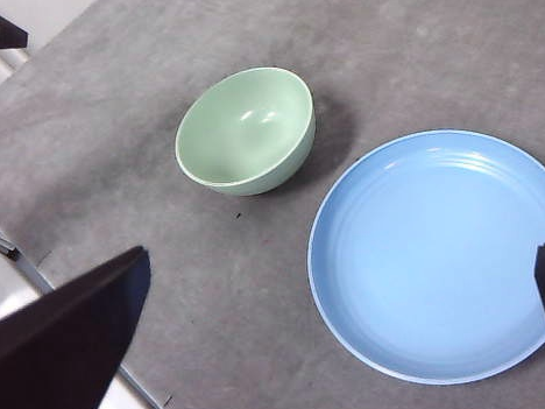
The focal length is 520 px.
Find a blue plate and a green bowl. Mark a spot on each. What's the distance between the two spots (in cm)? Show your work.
Blue plate: pixel (430, 231), depth ≈ 41.8 cm
Green bowl: pixel (246, 136), depth ≈ 54.7 cm
Offset across the image ≈ 18.6 cm
Depth offset = 54.7 − 41.8 = 12.9 cm
Total distance = √(offset across the image² + depth offset²) = √(18.6² + 12.9²) = 22.6 cm
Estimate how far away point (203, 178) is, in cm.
48.3
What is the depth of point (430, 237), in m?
0.41
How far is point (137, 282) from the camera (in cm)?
11.8
